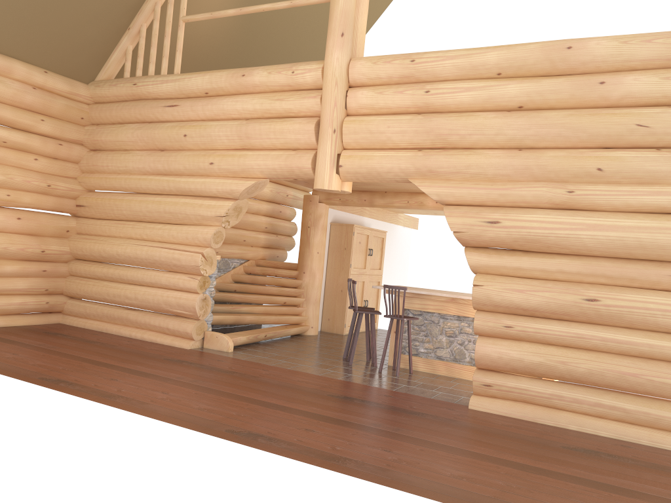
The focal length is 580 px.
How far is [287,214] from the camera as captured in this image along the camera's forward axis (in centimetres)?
1348

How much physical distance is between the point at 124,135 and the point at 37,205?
6.31 feet

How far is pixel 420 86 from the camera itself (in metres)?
7.69

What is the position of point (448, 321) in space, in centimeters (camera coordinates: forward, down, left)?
(903, 108, -176)

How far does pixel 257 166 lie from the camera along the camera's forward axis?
345 inches

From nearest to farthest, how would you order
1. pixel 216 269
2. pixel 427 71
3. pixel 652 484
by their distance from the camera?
pixel 652 484
pixel 427 71
pixel 216 269

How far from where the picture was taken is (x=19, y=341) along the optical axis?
27.9 ft

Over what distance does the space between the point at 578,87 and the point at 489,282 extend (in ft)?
8.17

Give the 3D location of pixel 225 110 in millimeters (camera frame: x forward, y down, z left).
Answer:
(9177, -2230, 1733)

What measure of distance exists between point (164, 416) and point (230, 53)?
29.5ft

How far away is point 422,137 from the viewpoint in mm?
7577

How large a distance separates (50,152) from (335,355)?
6014 millimetres

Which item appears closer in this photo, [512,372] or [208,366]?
[512,372]

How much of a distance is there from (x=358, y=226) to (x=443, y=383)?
5.17 meters

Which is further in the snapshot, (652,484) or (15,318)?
(15,318)

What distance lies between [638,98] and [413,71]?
2.73 metres

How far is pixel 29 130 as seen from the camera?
9.77 metres

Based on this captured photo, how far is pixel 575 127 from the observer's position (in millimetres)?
6675

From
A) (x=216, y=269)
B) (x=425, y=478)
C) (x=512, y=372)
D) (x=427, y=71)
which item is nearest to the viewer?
(x=425, y=478)

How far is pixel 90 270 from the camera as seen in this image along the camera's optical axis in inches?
407

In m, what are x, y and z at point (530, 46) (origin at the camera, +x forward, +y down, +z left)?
(7.01, -2.47, -2.35)

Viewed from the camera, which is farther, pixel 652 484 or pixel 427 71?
pixel 427 71

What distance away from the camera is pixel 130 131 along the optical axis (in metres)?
10.0
